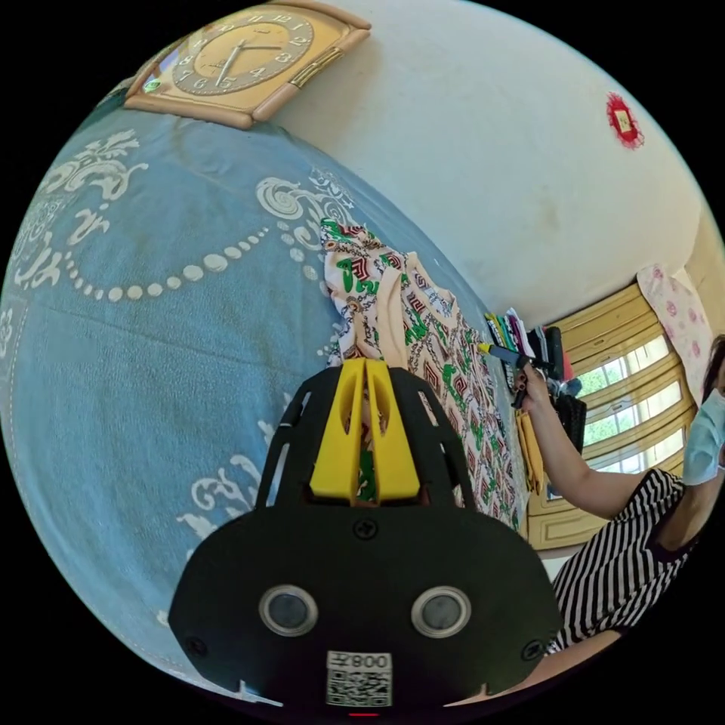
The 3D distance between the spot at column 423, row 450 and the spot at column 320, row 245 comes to 264 millimeters.
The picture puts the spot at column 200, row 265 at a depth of 129 millimeters.
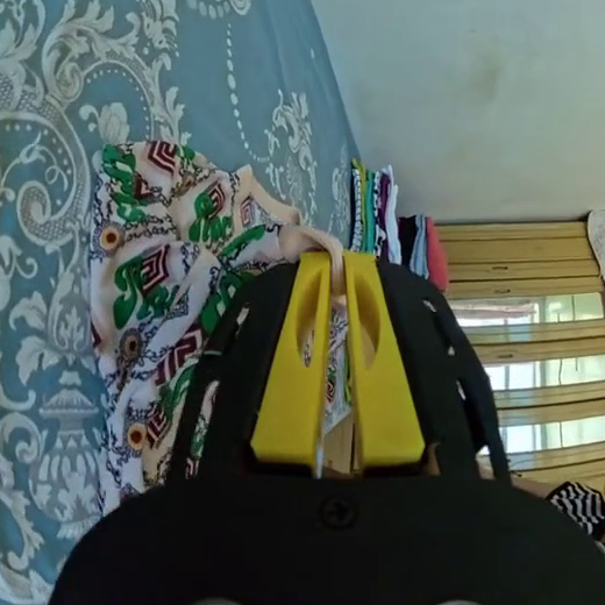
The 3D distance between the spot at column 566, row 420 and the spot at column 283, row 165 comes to 2121 millimeters.
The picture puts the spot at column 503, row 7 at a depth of 522 millimeters.
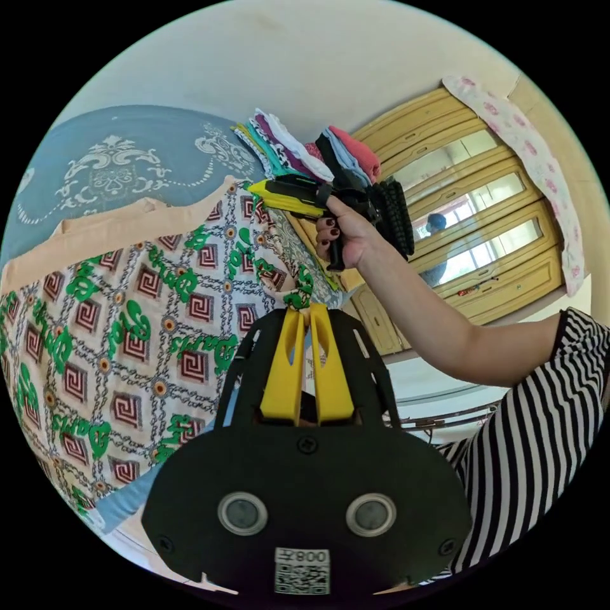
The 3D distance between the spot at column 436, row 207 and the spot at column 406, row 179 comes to 305 millimeters.
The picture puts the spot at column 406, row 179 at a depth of 1005 millimeters.
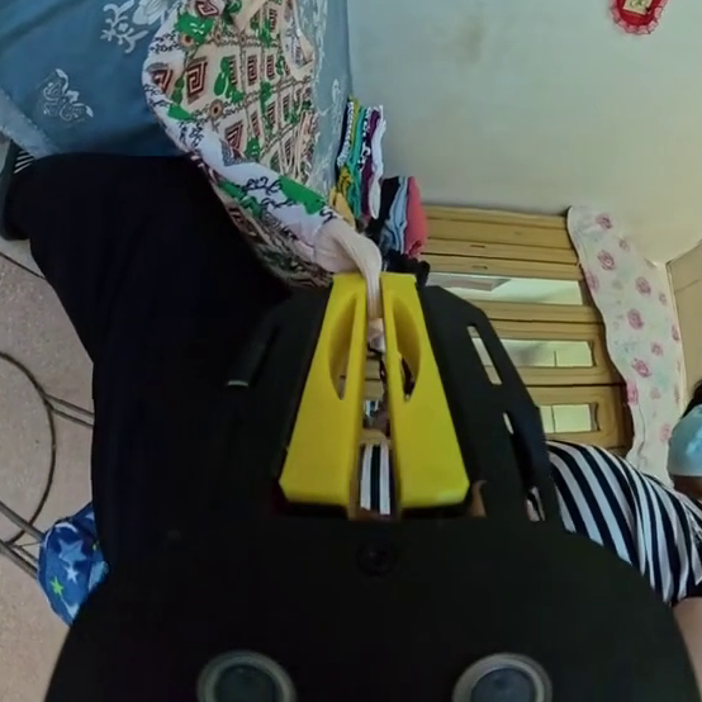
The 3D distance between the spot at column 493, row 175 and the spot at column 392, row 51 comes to 1022 millimeters.
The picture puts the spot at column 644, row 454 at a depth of 1581 millimeters.
